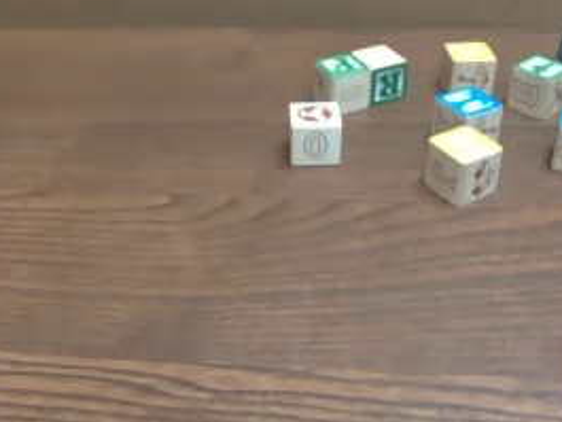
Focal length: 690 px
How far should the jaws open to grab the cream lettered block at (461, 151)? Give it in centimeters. 3.7
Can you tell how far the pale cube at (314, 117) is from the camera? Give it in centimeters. 42.2
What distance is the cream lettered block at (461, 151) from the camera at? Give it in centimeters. 38.0
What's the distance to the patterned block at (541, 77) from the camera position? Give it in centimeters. 45.4
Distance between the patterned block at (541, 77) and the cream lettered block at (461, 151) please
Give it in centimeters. 11.7
